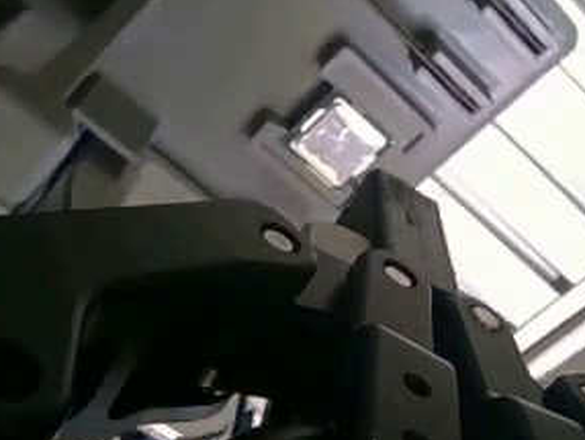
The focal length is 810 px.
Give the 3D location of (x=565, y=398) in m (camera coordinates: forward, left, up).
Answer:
(0.110, -0.038, -0.025)

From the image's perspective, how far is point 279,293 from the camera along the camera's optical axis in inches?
4.25

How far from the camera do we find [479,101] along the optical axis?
0.35 m

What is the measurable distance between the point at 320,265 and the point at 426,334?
0.83 inches

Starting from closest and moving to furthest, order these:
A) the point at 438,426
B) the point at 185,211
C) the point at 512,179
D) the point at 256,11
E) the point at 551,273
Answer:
the point at 438,426 → the point at 185,211 → the point at 256,11 → the point at 512,179 → the point at 551,273

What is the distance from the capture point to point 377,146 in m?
0.36

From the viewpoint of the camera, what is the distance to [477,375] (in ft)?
0.34

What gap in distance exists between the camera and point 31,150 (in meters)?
0.23

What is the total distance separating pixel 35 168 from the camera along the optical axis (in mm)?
233

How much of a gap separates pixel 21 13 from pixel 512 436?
12.37 inches

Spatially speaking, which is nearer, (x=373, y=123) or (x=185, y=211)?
(x=185, y=211)

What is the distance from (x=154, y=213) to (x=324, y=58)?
256mm

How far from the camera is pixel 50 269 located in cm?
8.7

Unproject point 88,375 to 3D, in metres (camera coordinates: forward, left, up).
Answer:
(0.095, 0.023, -0.018)

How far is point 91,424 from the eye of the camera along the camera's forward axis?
95mm

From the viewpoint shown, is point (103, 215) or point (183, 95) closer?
point (103, 215)

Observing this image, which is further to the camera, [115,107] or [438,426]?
[115,107]

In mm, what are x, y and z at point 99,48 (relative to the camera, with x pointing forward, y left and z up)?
(279, 64, 58)

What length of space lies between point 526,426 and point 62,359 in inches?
2.03

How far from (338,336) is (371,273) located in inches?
0.53

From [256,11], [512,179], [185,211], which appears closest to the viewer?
[185,211]

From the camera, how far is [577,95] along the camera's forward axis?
357 mm

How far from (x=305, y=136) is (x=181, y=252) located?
0.856 ft
